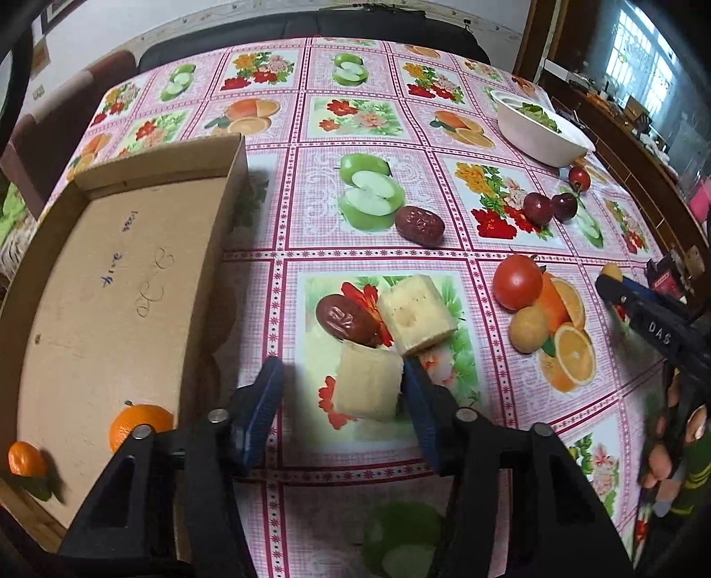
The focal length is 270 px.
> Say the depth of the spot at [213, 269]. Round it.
14cm
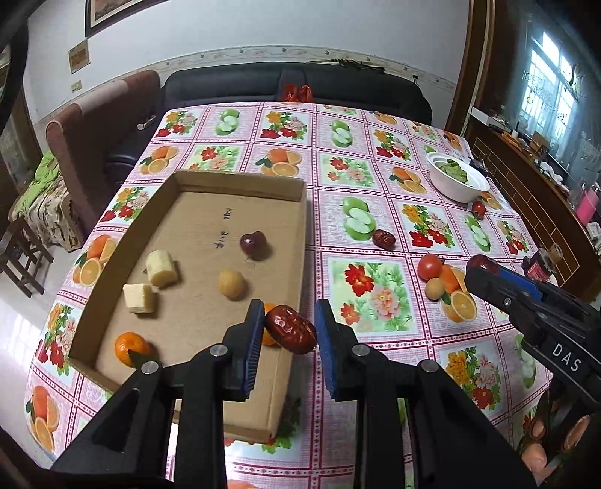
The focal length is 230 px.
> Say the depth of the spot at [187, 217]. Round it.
30cm
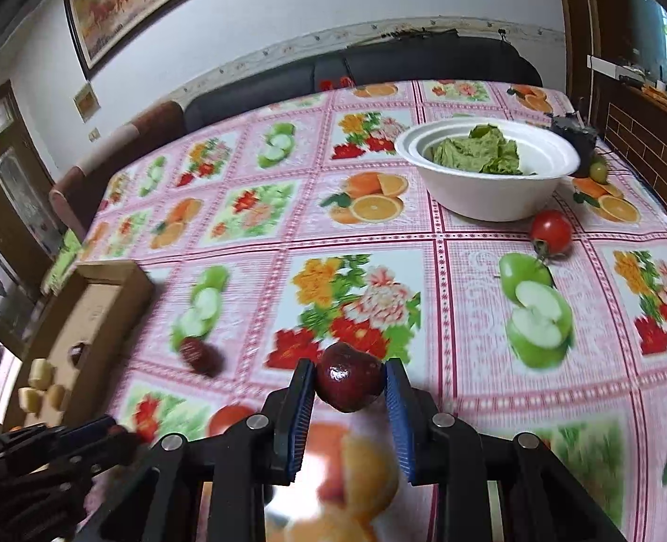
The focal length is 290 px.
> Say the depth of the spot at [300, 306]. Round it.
20cm
